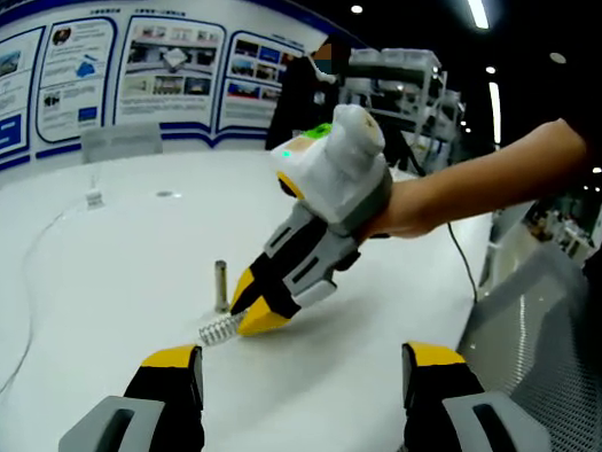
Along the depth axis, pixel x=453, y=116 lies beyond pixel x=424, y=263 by 86 in.
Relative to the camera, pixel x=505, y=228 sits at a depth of 32 in.
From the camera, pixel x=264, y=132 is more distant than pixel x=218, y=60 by 30 in.
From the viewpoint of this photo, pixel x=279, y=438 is 5 in away.
